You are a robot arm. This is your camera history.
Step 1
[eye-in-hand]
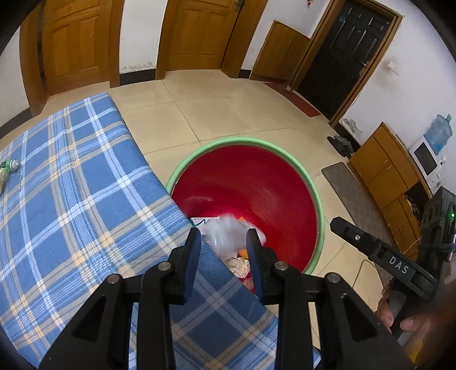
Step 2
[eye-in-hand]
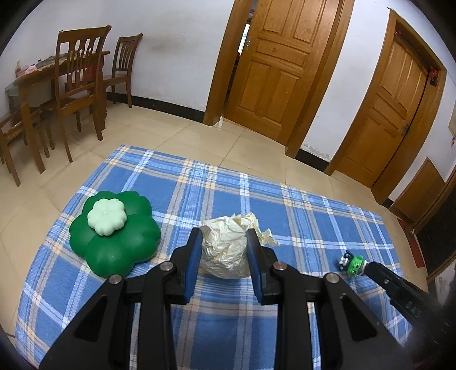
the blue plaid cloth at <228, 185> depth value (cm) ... 24.2
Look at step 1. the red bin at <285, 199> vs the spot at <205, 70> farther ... spot at <205, 70>
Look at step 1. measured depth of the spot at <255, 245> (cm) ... 9.5
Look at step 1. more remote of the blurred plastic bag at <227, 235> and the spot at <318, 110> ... spot at <318, 110>
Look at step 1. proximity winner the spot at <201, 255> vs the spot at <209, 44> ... spot at <201, 255>
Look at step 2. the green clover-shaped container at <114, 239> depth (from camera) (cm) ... 12.0
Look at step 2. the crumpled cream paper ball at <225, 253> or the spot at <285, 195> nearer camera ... crumpled cream paper ball at <225, 253>
